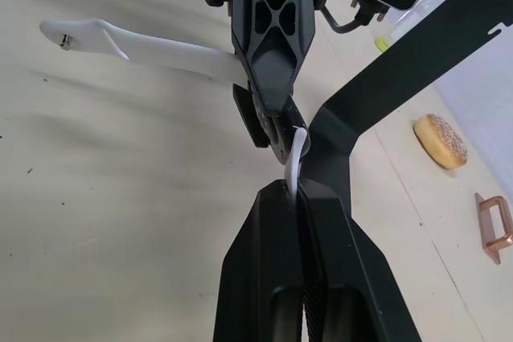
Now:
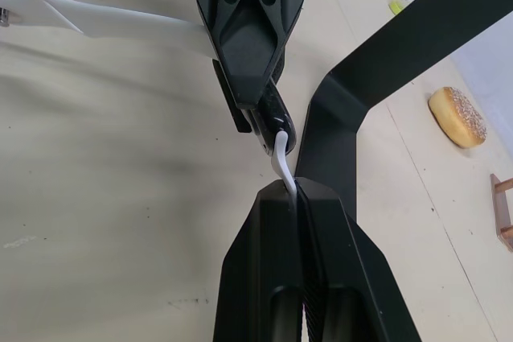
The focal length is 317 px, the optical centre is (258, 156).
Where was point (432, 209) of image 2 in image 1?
[421, 224]
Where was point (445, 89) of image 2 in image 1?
[428, 116]
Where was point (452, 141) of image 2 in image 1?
[437, 162]
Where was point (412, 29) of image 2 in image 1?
[392, 68]
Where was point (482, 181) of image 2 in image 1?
[466, 199]
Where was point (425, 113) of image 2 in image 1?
[411, 137]
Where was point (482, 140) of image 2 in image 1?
[464, 161]
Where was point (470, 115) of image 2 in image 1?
[452, 139]
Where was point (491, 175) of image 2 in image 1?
[475, 193]
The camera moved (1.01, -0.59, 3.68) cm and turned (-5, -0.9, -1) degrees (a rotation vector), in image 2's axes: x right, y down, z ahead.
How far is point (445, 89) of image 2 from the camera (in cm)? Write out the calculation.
Match in image 1: (428, 116)
Lens distortion: small
Without the rotation = (428, 116) rotated by (5, 0.9, 1) degrees = (438, 90)
Parallax in x = 438 - 445 = -7 px, too small to triangulate
Depth by eye ≈ 44.9 cm
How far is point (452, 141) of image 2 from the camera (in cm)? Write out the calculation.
Match in image 1: (437, 162)
Lens distortion: small
Without the rotation = (437, 162) rotated by (5, 0.9, 1) degrees = (444, 137)
Parallax in x = 444 - 452 = -8 px, too small to triangulate
Depth by eye ≈ 45.1 cm
